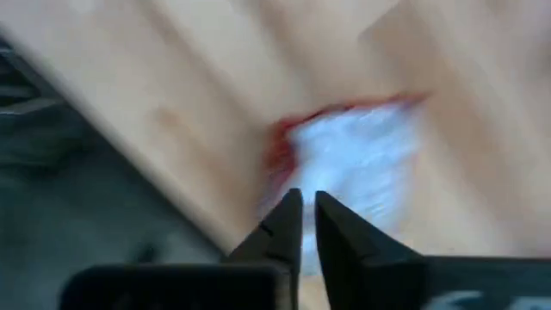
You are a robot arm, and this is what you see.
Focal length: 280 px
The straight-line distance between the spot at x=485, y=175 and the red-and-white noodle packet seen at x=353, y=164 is 106 millimeters.
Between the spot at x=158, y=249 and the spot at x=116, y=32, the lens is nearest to the spot at x=116, y=32.
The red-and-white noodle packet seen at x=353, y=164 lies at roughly 200 millimeters from the camera.
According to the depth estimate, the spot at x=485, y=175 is 212 millimeters from the camera.
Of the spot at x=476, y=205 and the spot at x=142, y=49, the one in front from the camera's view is the spot at x=142, y=49.
